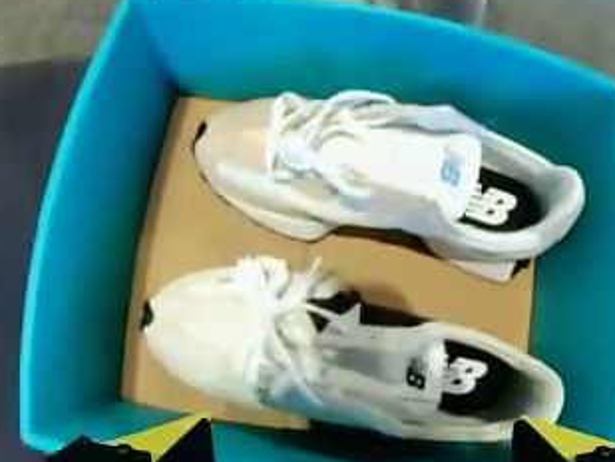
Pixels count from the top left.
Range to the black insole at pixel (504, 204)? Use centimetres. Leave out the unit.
31.3
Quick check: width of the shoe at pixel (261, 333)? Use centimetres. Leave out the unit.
7.4
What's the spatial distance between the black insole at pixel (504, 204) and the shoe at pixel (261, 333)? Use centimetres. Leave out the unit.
20.5
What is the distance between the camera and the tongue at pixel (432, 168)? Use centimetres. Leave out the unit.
25.5
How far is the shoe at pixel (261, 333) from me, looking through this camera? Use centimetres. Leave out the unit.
24.1
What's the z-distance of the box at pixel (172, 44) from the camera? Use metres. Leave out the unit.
0.265
